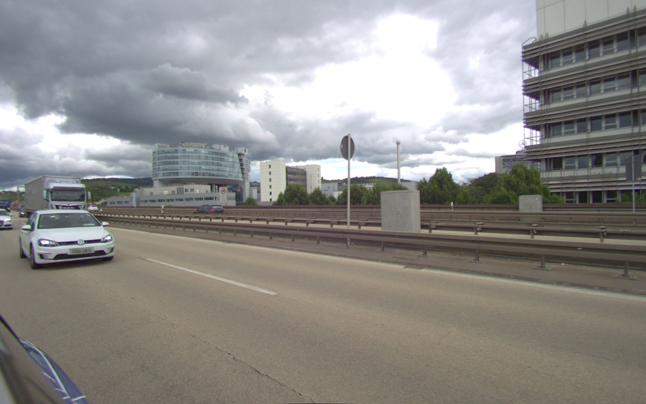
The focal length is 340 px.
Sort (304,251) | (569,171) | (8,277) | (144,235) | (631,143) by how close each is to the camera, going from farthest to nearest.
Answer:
(569,171)
(631,143)
(144,235)
(304,251)
(8,277)

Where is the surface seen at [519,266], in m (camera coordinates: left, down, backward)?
(-4.42, 1.40, -7.34)

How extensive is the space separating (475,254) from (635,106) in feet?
137

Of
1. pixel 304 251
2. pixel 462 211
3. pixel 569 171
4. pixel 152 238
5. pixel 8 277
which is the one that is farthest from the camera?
pixel 569 171

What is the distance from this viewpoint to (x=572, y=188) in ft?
131

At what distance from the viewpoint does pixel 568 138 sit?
41365 mm

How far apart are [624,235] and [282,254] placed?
8.57m

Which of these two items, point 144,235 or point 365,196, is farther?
point 365,196

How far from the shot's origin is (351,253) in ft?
32.7

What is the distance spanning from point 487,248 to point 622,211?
48.0 feet

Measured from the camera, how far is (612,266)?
683cm

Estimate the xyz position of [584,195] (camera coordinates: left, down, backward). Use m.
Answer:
(-35.44, -0.76, -44.67)

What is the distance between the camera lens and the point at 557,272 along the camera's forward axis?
6721 millimetres

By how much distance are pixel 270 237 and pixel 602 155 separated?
43.9 meters

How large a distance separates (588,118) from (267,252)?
151ft

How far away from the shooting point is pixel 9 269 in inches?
350

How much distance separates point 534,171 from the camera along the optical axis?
29.0 meters

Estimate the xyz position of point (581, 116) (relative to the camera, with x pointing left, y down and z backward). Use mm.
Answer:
(-30858, -9539, -39360)

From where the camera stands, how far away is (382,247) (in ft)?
34.7

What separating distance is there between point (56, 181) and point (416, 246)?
3168 cm

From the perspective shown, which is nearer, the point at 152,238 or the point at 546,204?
the point at 152,238

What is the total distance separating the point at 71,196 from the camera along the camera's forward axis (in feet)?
92.9

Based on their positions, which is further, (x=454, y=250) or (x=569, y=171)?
(x=569, y=171)
